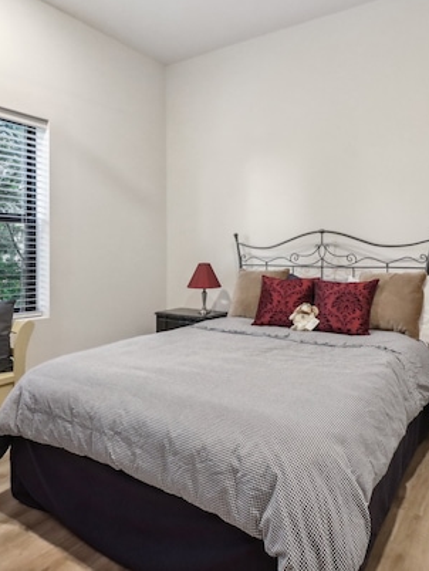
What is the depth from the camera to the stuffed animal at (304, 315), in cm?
296.3
